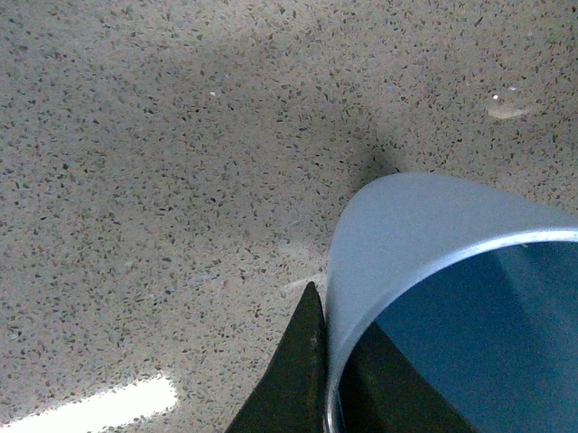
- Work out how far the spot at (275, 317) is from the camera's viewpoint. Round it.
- 19 cm
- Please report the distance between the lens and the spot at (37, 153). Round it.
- 16 cm
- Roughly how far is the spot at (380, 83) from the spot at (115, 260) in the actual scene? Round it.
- 15 cm
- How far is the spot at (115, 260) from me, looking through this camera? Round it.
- 17 cm
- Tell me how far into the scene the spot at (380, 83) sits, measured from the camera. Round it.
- 18 cm
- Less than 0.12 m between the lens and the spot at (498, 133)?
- no
